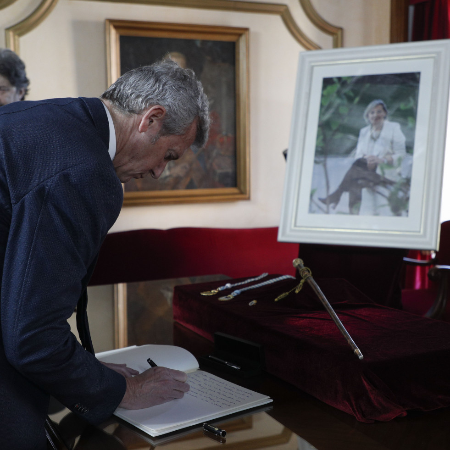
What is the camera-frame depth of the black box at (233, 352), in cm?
151.1
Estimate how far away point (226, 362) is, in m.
1.502
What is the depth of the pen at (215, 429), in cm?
111.8
